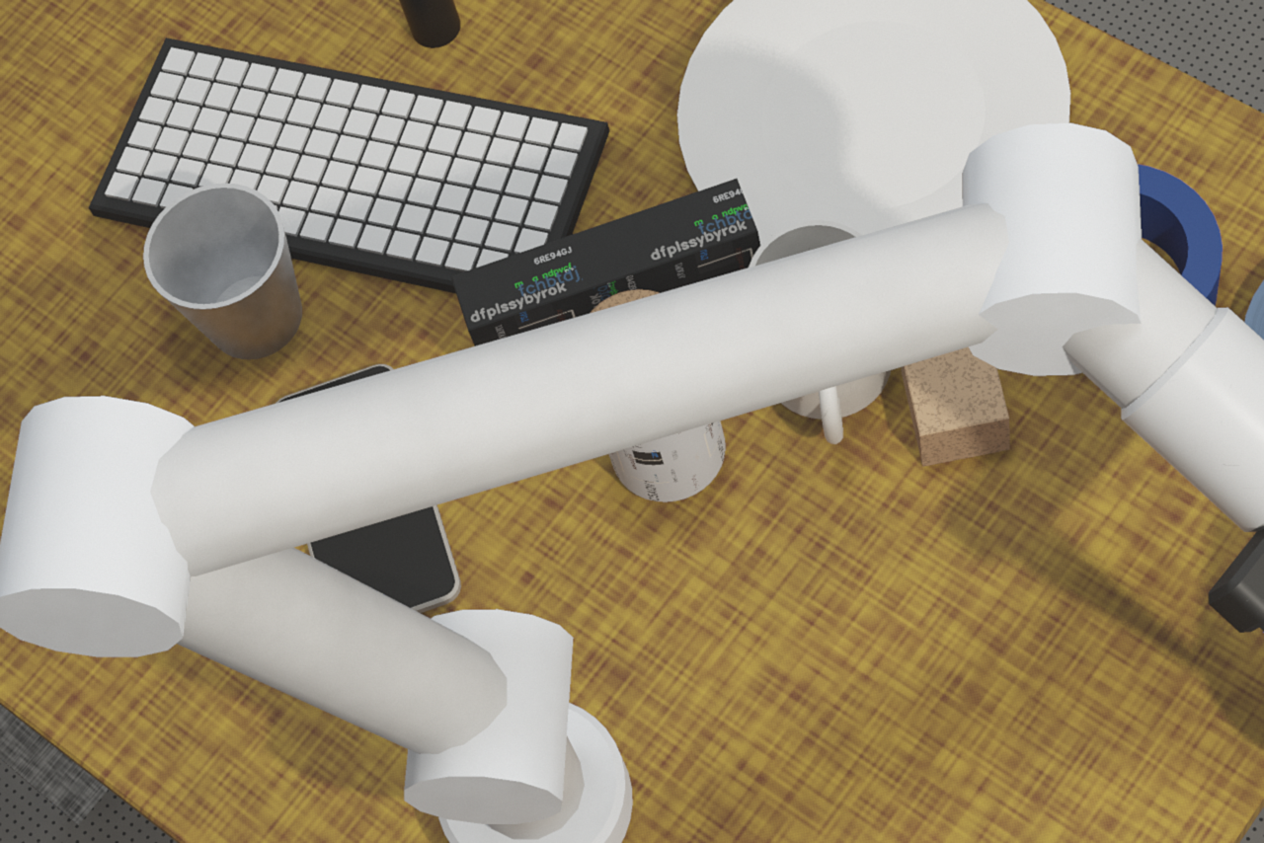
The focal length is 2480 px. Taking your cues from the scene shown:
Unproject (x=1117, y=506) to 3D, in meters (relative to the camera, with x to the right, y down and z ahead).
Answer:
(0.268, 0.047, 1.369)

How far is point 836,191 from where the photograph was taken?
1479 millimetres

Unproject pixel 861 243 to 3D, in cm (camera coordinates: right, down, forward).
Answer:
(9.9, -7.7, 106.5)

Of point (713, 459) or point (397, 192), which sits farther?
point (397, 192)

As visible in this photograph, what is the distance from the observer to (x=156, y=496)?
99.9 cm

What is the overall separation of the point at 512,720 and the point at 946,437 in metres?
0.33

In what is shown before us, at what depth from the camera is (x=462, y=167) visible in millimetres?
1509

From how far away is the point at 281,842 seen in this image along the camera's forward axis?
4.437ft

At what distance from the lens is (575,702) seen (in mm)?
1364

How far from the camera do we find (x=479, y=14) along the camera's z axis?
1.58 m

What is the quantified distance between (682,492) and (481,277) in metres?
0.17

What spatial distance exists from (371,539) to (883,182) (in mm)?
370

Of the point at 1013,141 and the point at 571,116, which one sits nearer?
the point at 1013,141

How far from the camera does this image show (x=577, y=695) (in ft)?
4.48

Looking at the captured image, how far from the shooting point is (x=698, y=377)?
103.7cm

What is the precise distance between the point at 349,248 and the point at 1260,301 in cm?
53.5

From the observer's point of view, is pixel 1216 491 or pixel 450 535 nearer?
pixel 1216 491
